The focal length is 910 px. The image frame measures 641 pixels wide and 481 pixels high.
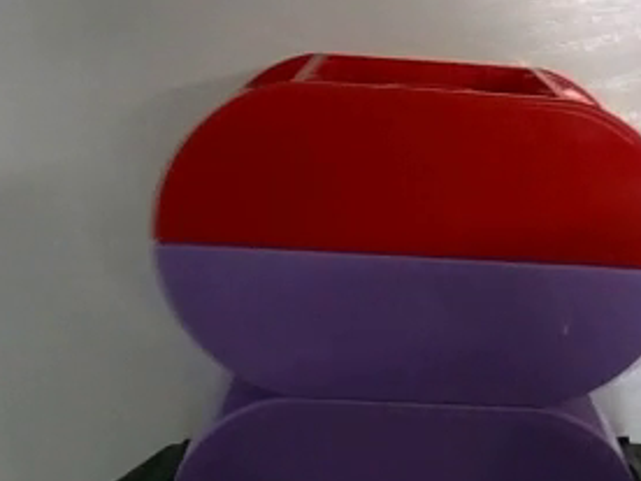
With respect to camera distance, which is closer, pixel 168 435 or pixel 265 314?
pixel 265 314

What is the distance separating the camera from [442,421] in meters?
0.112

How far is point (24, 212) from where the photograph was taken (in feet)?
0.467

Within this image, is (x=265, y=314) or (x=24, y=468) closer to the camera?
(x=265, y=314)

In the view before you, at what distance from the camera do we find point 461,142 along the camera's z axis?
103mm

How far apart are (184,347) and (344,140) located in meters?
0.056

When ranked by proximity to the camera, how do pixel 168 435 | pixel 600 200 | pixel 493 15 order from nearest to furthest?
pixel 600 200
pixel 493 15
pixel 168 435

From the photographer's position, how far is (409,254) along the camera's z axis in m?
0.106

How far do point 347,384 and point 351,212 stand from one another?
0.071 feet

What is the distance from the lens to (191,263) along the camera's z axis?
4.31 inches

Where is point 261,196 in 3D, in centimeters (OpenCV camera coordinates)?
(-0.6, -0.5, 10.7)

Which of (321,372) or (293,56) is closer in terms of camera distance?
(321,372)

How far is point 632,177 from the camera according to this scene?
0.332 ft

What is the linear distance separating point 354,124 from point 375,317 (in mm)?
23

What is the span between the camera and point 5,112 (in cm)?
13.8

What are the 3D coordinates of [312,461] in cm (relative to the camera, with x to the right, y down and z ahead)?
(-0.1, 2.8, 11.5)

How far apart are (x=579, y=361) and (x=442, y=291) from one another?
19mm

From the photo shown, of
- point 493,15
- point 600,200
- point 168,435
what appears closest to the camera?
point 600,200

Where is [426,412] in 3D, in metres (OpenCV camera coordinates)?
(0.013, 0.021, 0.112)

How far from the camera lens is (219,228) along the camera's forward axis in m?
0.108

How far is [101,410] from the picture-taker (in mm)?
151

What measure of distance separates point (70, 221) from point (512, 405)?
0.072 metres

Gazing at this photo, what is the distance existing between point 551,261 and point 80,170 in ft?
0.235
